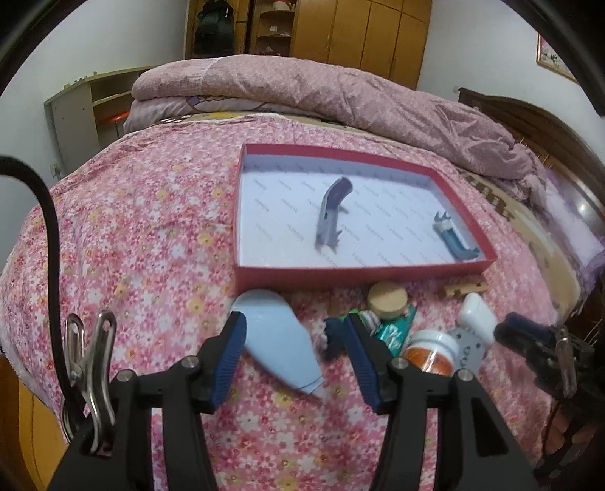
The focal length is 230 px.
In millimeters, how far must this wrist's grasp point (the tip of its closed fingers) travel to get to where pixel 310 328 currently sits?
31

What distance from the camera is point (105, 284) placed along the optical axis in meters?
0.134

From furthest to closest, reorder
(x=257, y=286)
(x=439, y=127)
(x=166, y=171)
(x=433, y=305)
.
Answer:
(x=439, y=127), (x=166, y=171), (x=433, y=305), (x=257, y=286)

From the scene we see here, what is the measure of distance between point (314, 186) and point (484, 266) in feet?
0.715

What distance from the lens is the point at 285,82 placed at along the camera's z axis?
54.6cm

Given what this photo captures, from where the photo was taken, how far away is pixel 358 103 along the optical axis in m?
0.578

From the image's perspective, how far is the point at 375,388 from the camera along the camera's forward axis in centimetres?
6.8

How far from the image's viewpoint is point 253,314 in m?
0.143

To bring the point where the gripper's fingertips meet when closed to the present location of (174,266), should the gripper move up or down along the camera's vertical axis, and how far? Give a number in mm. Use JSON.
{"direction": "up", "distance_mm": 28}

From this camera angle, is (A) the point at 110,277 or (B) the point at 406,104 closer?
(A) the point at 110,277

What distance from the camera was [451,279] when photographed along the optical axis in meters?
0.192

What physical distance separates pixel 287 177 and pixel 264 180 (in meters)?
0.028

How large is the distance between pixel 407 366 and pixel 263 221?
16.8 cm

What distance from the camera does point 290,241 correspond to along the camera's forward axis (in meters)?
0.196

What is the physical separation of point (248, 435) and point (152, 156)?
36.7cm

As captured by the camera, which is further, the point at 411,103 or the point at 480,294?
the point at 411,103

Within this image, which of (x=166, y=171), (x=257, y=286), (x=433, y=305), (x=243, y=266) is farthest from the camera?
(x=166, y=171)

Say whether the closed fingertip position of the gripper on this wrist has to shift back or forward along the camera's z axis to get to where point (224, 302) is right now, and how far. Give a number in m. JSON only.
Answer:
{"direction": "forward", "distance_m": 0.029}

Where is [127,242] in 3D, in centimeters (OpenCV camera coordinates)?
(-15.3, -1.5, 17.5)

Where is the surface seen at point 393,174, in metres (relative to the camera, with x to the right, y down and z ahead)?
(0.141, -0.118, 0.288)

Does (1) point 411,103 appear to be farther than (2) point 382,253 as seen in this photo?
Yes

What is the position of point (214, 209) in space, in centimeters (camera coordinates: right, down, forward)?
(-7.4, -4.7, 20.9)

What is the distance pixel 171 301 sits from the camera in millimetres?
153

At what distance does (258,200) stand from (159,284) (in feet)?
0.403

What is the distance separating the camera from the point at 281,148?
0.817 ft

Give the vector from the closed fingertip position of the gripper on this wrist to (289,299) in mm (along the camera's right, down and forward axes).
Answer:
(-2, -5, 36)

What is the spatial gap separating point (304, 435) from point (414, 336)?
3.86 inches
